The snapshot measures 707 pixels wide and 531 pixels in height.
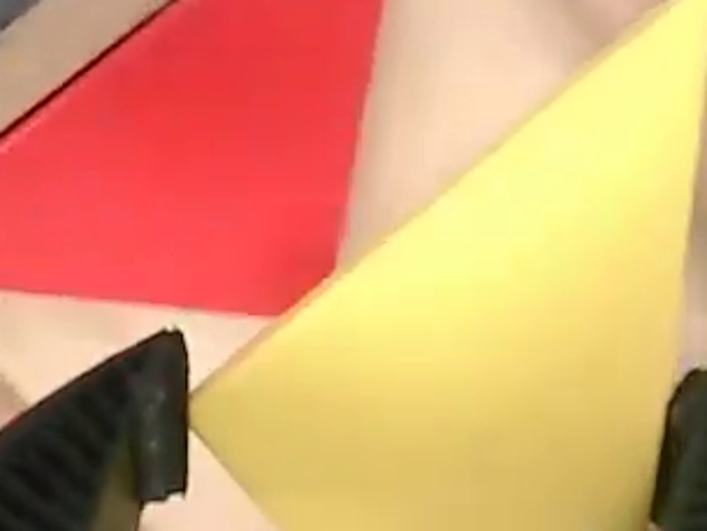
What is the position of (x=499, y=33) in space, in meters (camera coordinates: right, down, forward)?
(0.021, -0.033, 0.151)

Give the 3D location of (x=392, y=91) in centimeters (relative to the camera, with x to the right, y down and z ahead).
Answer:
(0.6, -2.5, 15.3)

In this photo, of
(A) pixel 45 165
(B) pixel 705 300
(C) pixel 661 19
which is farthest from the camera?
(B) pixel 705 300

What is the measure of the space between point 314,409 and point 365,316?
0.012m

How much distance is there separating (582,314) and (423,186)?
0.163 feet

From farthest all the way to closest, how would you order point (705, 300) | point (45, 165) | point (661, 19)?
point (705, 300), point (45, 165), point (661, 19)

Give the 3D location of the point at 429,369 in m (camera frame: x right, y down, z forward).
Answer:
(0.008, 0.011, 0.116)

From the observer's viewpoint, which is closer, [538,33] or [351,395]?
[351,395]

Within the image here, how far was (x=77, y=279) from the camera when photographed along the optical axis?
0.504ft

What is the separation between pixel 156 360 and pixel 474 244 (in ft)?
0.122

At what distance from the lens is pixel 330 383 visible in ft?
0.379

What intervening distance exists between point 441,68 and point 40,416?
0.256 feet

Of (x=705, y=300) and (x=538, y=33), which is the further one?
(x=705, y=300)

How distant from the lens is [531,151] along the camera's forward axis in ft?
0.355

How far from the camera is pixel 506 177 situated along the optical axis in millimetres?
109

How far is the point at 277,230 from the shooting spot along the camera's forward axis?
0.155 metres

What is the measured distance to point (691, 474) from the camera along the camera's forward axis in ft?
0.363

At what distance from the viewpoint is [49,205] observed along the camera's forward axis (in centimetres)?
14.8

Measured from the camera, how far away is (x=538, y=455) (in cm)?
12.1

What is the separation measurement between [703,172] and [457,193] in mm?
62

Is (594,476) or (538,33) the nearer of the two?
(594,476)

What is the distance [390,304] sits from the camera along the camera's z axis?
0.370 ft

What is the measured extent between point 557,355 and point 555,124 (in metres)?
0.026
